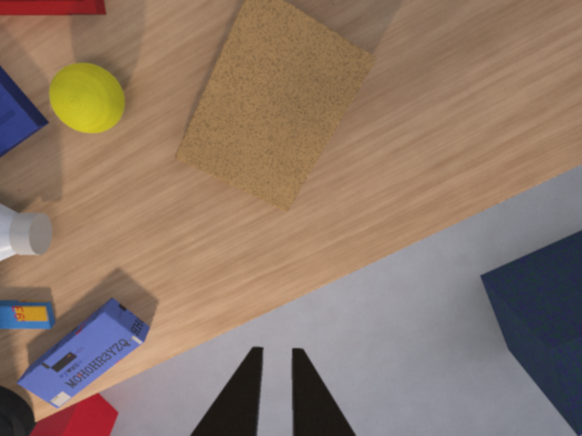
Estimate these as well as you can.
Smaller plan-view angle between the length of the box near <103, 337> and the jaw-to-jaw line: 42 deg
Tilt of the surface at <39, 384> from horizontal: 0 deg
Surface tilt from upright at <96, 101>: 55 deg
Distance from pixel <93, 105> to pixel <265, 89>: 4.1 in
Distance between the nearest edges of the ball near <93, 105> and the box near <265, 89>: 1.6 in
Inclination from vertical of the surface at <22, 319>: 90 deg
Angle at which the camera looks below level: 66 deg
